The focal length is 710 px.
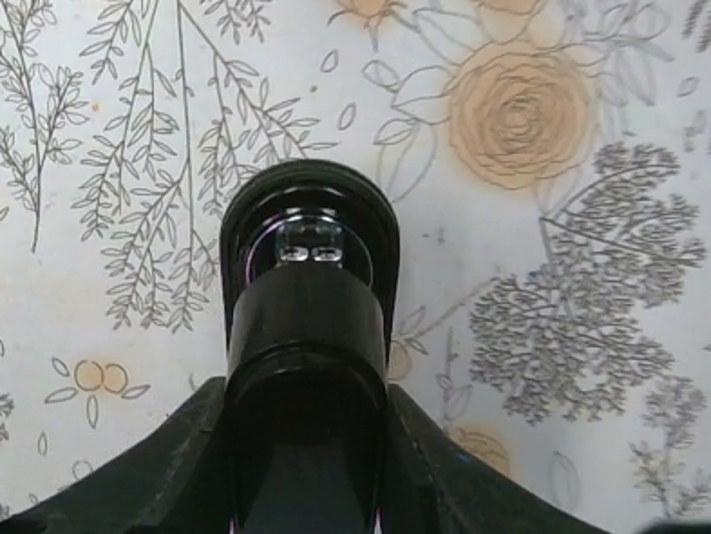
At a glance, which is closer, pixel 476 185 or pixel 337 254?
pixel 337 254

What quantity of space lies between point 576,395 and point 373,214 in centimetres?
9.9

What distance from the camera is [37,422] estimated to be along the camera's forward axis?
21.1 cm

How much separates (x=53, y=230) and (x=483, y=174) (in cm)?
12.5

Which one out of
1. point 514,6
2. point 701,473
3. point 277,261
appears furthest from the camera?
point 701,473

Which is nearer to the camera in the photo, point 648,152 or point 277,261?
point 277,261

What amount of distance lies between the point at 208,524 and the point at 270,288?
0.063 m

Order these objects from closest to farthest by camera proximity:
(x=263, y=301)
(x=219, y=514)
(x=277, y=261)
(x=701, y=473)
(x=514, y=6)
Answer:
(x=219, y=514) → (x=263, y=301) → (x=277, y=261) → (x=514, y=6) → (x=701, y=473)

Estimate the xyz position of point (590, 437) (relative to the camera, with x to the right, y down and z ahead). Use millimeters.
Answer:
(71, 51, 215)

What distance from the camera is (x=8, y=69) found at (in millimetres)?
197

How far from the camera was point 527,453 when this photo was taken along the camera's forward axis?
216 millimetres

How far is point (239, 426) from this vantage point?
11.6 centimetres

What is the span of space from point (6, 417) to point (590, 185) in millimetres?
187

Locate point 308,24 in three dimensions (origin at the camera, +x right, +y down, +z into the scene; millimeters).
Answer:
(-13, -66, 197)

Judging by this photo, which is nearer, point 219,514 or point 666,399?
point 219,514

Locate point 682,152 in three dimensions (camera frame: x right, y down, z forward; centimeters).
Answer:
(9.1, -3.1, 20.4)

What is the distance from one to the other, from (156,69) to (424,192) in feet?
0.270

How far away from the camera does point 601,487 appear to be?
0.218 meters

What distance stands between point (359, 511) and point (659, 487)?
17.2 centimetres

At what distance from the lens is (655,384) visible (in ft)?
0.700

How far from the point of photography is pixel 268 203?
0.150 m

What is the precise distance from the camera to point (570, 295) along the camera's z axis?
0.686 feet

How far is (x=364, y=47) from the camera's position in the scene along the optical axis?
0.198 metres
